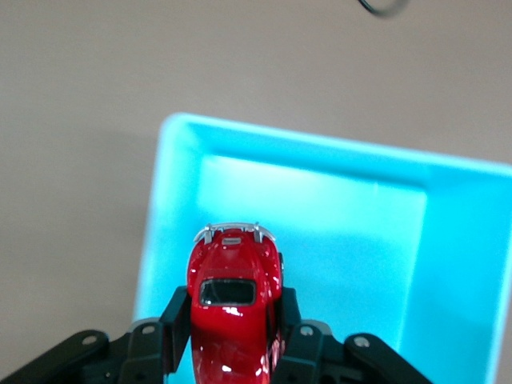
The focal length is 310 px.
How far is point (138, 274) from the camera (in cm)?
30.1
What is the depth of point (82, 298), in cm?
30.1
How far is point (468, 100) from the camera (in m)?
0.30
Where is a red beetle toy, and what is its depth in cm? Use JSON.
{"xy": [235, 266], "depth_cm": 13.6}
